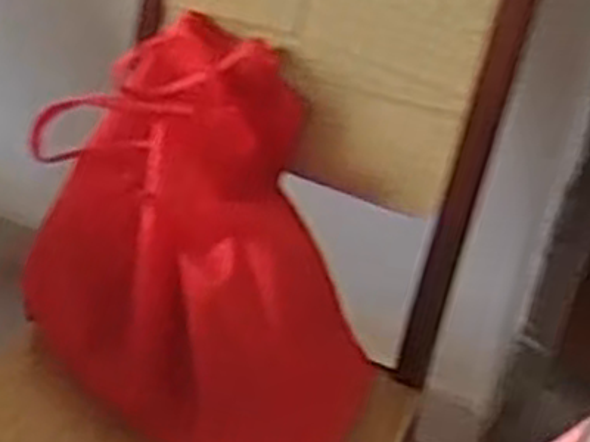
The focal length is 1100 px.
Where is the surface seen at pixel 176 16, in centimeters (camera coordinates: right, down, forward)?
(-12.0, -20.6, 111.1)

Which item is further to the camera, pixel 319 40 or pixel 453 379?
pixel 453 379

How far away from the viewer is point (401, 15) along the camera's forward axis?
1019 millimetres

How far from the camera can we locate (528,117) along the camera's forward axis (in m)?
1.381

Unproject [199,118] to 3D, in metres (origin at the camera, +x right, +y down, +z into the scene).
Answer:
(-0.089, -0.096, 1.025)

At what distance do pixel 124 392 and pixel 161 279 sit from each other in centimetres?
13.8

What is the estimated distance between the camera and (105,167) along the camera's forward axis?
3.534 feet

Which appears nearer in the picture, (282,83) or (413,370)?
(282,83)

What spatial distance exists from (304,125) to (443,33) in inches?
6.03

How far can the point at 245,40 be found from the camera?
1.087 meters

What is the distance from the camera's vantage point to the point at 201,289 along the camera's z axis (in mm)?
1004

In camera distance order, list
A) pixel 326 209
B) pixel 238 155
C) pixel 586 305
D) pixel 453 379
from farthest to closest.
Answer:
pixel 586 305 → pixel 453 379 → pixel 326 209 → pixel 238 155

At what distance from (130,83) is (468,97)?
0.324 m

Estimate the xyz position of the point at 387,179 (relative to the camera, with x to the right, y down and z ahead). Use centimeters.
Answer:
(8.9, -4.1, 109.6)

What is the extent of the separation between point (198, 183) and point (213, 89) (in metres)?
0.109

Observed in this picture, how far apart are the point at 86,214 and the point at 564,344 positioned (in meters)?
0.959

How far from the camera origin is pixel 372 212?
1126 millimetres

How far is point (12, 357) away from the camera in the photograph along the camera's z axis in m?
1.103

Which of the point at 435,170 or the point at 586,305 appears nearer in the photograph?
the point at 435,170

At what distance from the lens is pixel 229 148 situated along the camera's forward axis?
3.365ft

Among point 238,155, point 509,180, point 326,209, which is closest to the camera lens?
point 238,155

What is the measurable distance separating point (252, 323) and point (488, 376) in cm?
66.7

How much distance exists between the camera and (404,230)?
113.4cm
